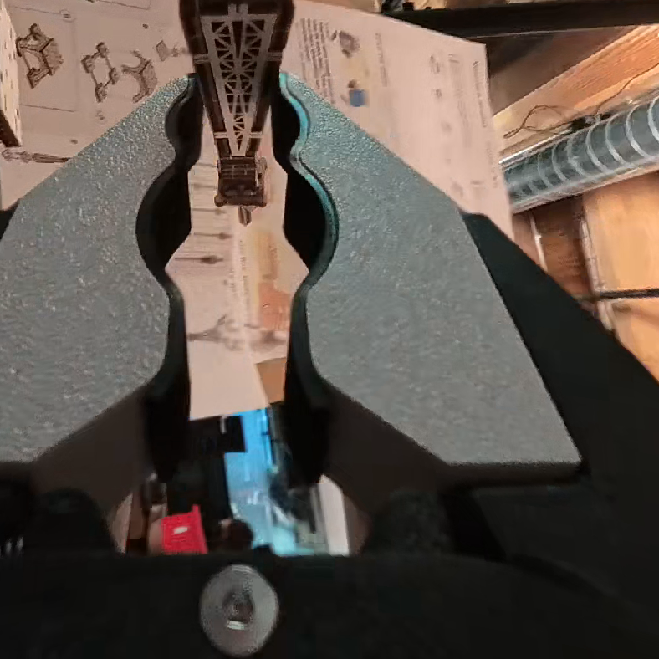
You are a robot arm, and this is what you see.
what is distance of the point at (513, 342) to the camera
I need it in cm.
About 8.2 cm
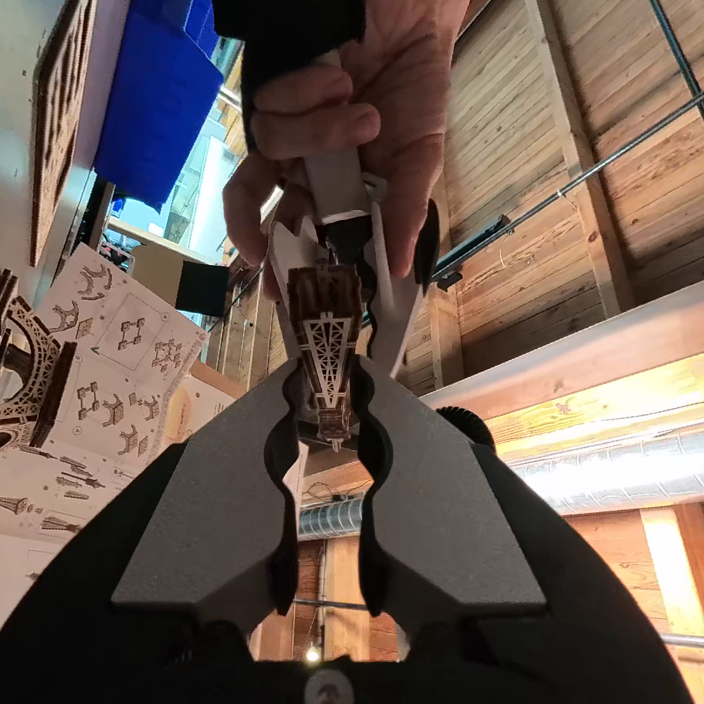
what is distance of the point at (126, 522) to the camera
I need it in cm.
About 7.0 cm
